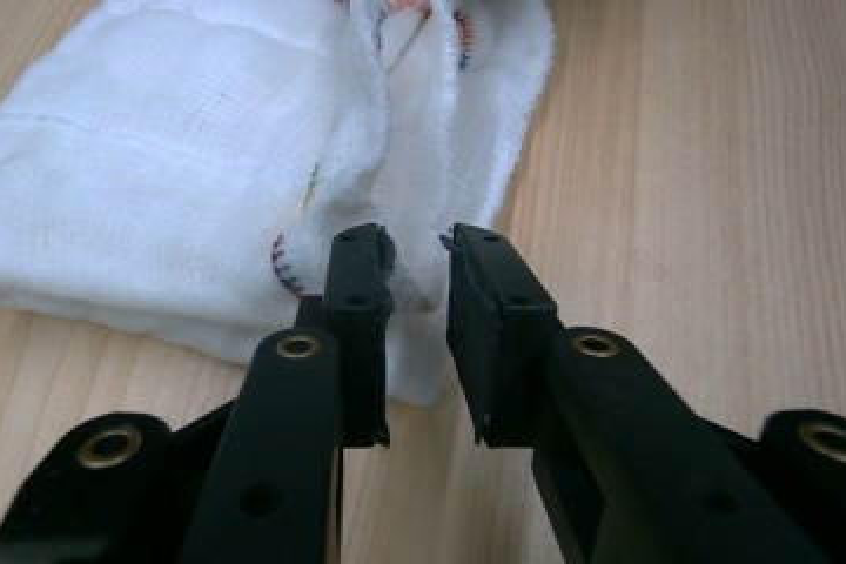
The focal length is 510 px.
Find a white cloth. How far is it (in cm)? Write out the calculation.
Position in the image: (219, 130)
Edge pixels: (13, 89), (496, 207)
Size in pixels = √((496 − 13)² + (207 − 89)²) = 497 px
Actual size ≈ 13.1 cm
Distance from the camera = focal length × actual size ÷ size in pixels = 510 × 13.1 ÷ 497 = 13.4 cm
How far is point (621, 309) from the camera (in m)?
0.129
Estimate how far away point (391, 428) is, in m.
0.123
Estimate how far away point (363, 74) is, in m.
0.118
